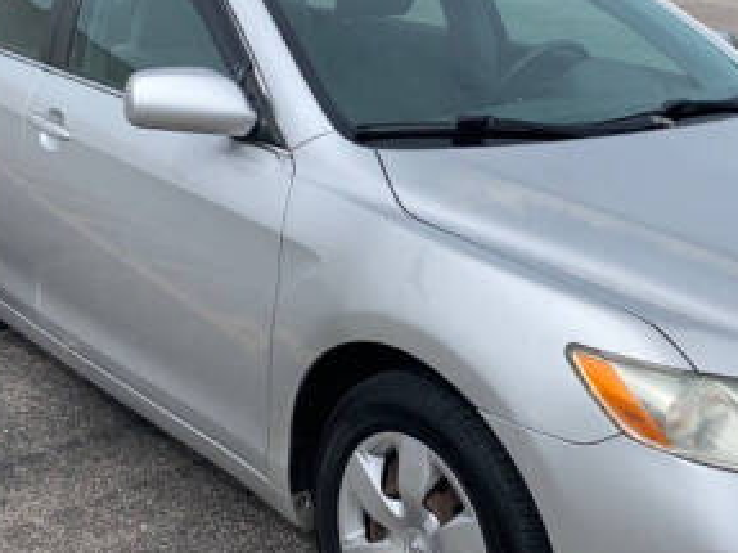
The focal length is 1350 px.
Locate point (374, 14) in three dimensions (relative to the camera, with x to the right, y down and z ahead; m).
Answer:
(0.01, -0.66, 3.41)

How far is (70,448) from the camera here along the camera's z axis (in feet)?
13.3

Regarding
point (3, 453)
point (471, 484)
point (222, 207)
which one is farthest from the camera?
point (3, 453)

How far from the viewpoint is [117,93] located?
3628 millimetres

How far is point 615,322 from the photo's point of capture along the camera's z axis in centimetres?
230

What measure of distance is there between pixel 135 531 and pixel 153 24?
1327mm

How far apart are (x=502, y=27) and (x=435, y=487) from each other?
1.54 meters

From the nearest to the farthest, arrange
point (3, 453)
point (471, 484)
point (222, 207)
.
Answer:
point (471, 484), point (222, 207), point (3, 453)

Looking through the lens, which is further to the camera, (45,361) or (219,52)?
(45,361)

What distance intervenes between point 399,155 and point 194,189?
0.55m

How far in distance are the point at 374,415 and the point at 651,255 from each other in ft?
2.08

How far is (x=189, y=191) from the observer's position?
10.5 feet

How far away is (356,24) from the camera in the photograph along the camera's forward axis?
3.35 metres

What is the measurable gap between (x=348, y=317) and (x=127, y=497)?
1.31 meters

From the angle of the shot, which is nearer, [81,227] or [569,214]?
[569,214]

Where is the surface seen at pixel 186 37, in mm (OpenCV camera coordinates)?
(-465, -613, 3488)

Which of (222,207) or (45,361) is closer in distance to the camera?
(222,207)

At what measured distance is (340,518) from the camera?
2.86m

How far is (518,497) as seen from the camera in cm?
239

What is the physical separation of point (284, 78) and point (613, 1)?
136cm

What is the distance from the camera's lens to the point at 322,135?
9.77 ft

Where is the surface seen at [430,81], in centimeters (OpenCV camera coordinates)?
(15, -48, 328)

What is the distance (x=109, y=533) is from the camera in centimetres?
354
